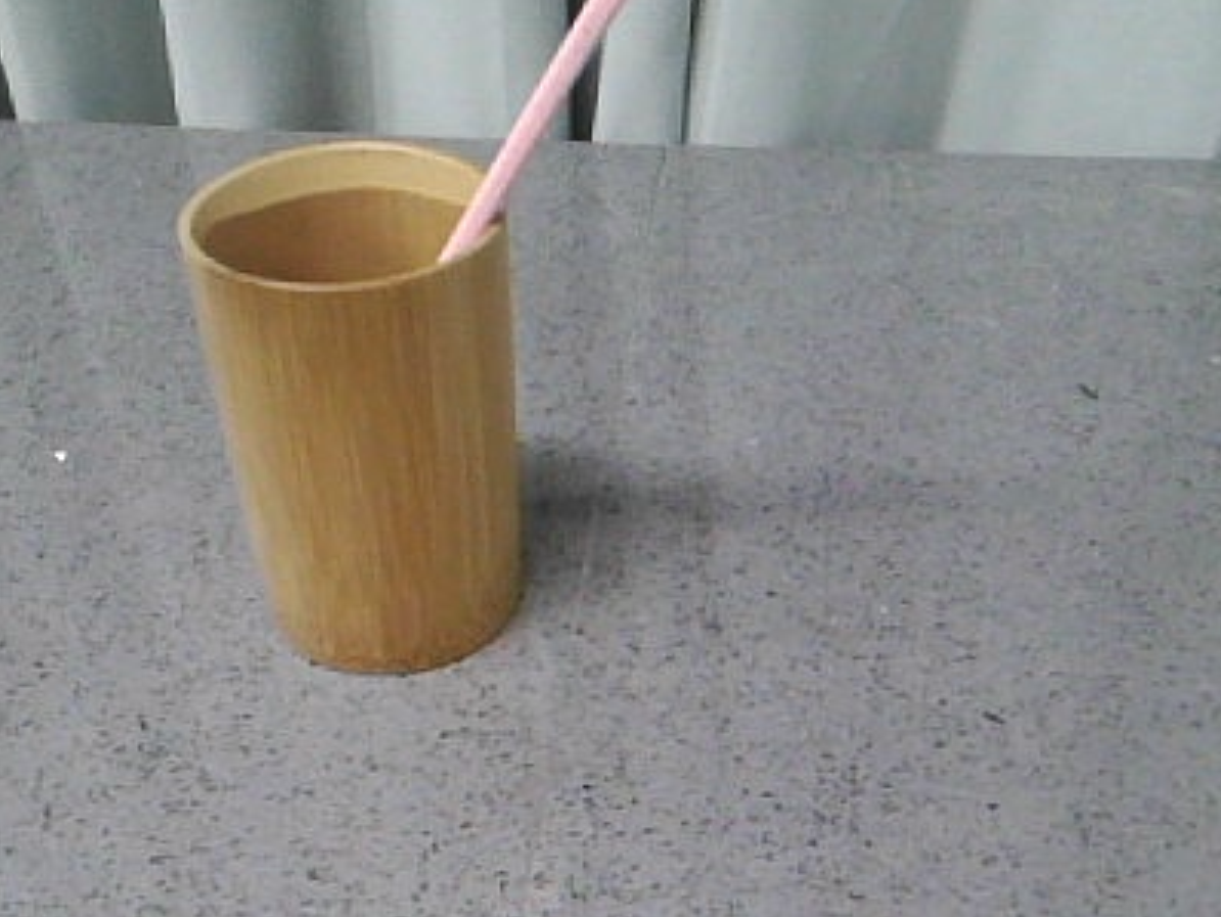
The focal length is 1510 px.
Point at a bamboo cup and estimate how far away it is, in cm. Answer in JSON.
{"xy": [357, 354], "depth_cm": 36.3}
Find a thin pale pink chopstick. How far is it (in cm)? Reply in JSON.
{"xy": [581, 50], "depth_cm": 34.5}
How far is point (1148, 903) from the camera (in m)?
0.375
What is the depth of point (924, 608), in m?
0.458
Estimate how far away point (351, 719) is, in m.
0.427
